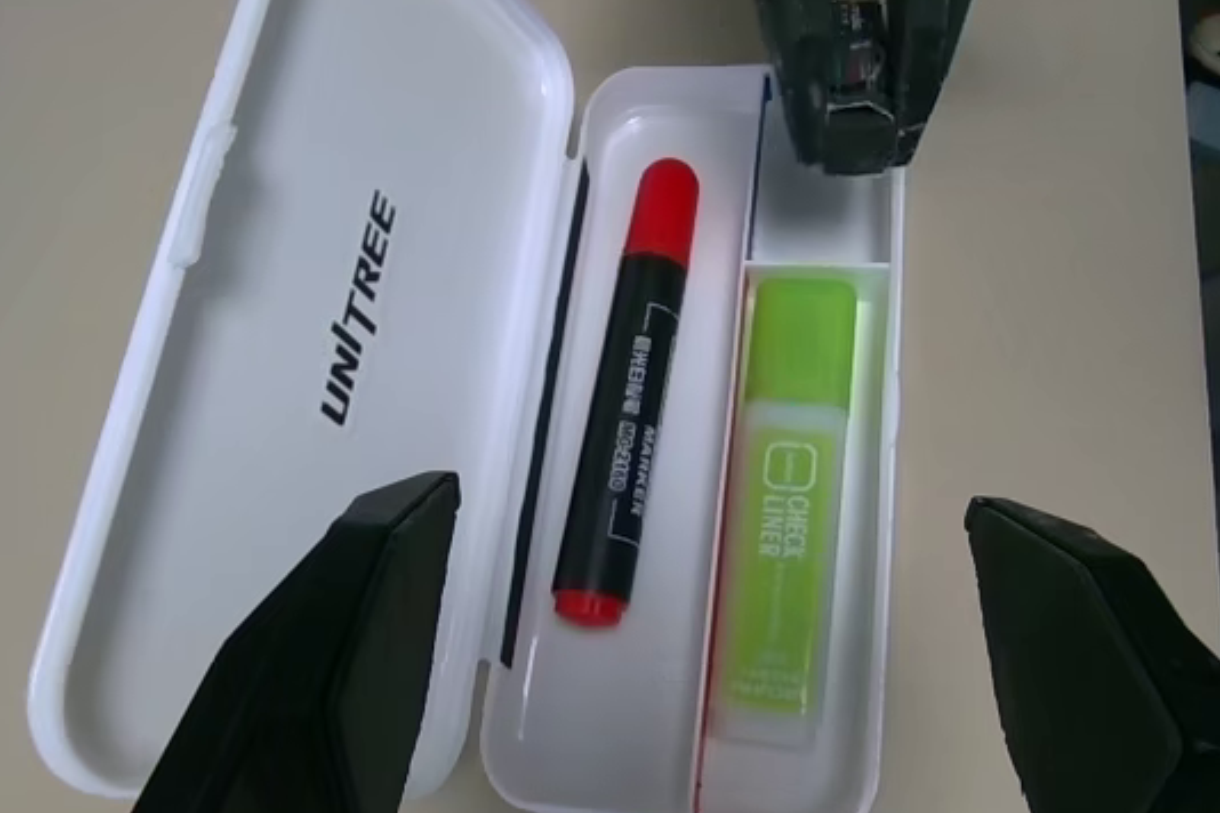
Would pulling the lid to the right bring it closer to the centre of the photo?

Yes

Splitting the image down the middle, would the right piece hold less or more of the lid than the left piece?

Less

